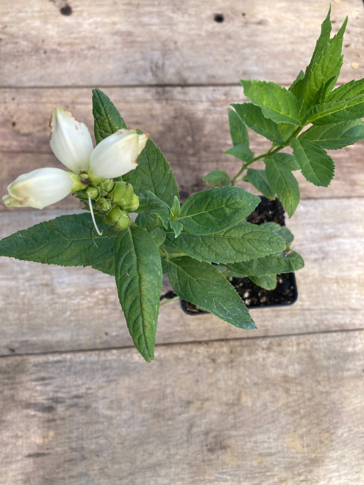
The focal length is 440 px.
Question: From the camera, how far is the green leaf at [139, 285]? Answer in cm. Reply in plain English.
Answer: Relative to the camera, the green leaf at [139, 285] sits at a depth of 20.9 centimetres.

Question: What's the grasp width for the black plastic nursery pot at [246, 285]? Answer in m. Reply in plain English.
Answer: The black plastic nursery pot at [246, 285] has a width of 0.099 metres.

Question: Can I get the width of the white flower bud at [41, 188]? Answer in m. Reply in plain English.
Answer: The physical width of the white flower bud at [41, 188] comes out to 0.015 metres.

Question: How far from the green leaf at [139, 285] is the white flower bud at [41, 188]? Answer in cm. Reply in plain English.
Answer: In the real scene, the white flower bud at [41, 188] and the green leaf at [139, 285] are separated by 6.4 centimetres, point to point.

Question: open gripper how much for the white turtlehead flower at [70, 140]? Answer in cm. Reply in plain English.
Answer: A gripper closing on the white turtlehead flower at [70, 140] needs an opening of about 1.7 centimetres.

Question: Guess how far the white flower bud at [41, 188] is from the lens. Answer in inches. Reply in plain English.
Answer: From the lens, the white flower bud at [41, 188] is about 7.0 inches away.

